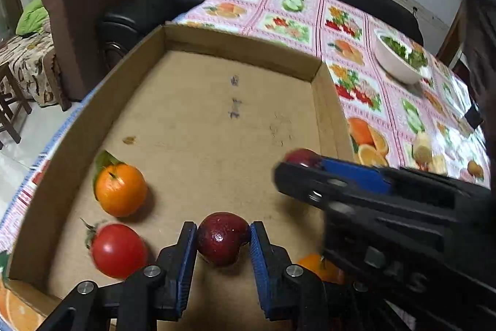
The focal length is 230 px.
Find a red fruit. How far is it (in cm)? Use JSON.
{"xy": [222, 233], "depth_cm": 10.7}
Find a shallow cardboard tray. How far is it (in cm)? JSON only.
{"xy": [210, 140], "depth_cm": 18.5}
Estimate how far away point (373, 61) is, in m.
0.339
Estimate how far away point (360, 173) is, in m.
0.117
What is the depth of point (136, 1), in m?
0.997
